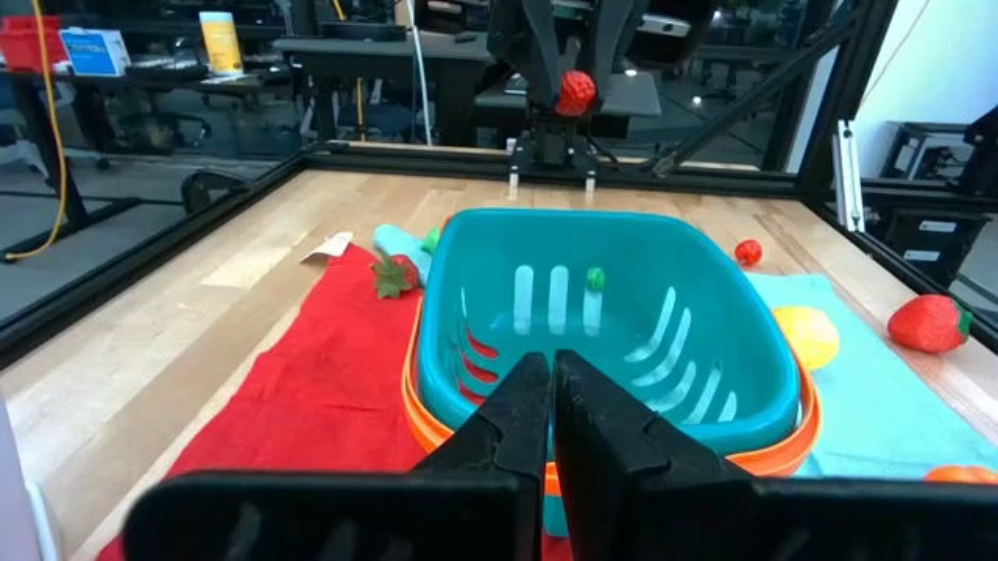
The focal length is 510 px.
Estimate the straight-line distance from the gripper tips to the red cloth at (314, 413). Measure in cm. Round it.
23 centimeters

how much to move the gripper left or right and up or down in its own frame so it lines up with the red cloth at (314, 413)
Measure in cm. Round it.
12 centimeters left; 12 centimeters down

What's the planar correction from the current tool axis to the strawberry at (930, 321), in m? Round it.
0.31 meters right; 0.10 meters down

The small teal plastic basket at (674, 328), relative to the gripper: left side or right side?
Right

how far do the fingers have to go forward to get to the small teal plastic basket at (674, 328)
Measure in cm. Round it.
21 centimeters

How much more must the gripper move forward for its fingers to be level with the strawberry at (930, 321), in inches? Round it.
10 inches

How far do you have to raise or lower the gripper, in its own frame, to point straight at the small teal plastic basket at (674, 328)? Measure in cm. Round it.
8 centimeters down

